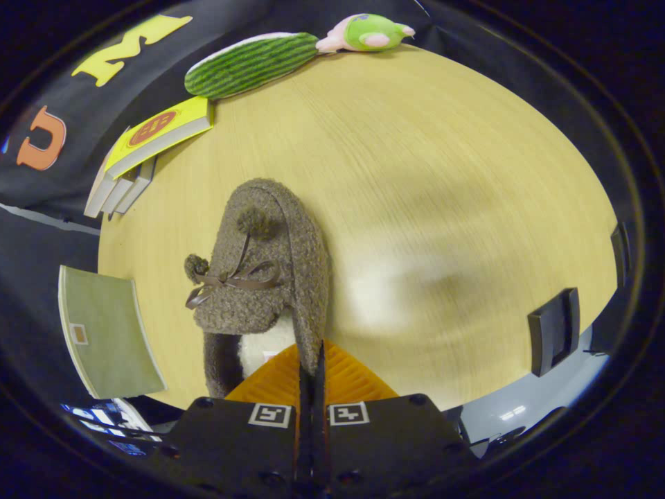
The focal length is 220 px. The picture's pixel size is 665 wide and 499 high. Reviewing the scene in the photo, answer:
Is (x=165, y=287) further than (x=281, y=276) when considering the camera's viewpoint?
Yes

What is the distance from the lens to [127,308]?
27.0 centimetres

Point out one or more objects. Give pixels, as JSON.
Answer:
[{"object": "green-and-pink plush toy", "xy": [368, 33]}, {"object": "green striped plush", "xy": [251, 64]}, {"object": "green book", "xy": [105, 333]}]

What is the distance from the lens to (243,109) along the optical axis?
1.050 feet

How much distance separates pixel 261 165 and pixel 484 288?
27.9 cm

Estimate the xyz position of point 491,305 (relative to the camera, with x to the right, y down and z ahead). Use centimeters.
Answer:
(12.5, 4.8, 13.4)

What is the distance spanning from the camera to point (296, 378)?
9.2cm

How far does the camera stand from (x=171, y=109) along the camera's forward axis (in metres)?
0.32

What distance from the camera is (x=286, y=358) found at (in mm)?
112

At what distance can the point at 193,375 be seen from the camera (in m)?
0.21

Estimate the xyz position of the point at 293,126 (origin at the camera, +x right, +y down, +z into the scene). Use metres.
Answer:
(-0.047, -0.189, 0.252)

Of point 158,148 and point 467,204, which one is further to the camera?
point 158,148

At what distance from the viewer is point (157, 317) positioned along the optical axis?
10.33 inches

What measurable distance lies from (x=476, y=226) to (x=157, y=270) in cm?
43.1

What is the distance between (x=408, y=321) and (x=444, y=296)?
3.5 cm

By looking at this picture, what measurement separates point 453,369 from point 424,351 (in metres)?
0.03

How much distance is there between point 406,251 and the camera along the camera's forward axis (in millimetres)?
168

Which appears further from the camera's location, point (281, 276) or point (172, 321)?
point (172, 321)
